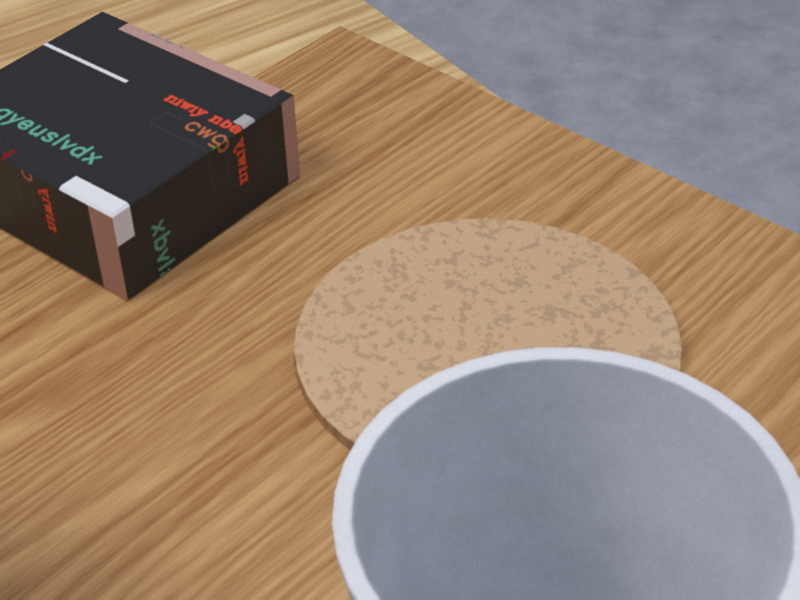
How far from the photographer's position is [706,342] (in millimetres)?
404

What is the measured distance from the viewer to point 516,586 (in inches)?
12.02

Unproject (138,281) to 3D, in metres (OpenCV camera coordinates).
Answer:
(-0.073, -0.005, 0.422)

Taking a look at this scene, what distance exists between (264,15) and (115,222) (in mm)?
163

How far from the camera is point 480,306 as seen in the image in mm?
411

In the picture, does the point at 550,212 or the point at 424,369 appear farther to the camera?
the point at 550,212

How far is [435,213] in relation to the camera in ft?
1.47

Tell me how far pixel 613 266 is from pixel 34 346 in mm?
160

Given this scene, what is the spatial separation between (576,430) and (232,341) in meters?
0.15

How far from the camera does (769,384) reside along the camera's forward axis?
39.1 centimetres

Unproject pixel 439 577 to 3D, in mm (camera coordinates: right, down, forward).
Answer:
(8, 54, 293)

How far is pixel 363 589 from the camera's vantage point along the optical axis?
237mm

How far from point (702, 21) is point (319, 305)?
5.672ft

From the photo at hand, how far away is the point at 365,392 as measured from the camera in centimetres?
38.7

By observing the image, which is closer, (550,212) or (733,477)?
(733,477)

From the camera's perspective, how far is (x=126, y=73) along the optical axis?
45.4 centimetres
